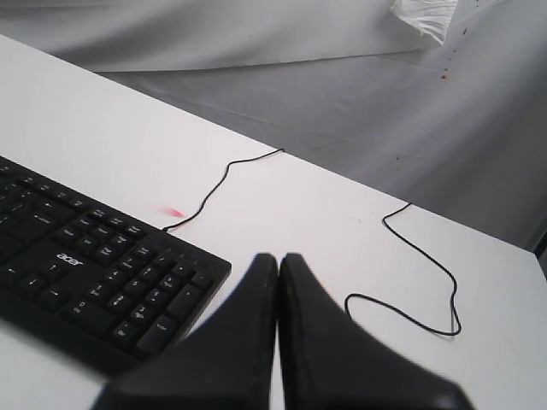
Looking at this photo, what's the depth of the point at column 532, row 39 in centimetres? ~104.7 centimeters
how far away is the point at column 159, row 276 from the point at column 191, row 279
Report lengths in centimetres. ~2.7 centimeters
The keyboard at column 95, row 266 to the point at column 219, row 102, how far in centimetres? ~97.5 centimeters
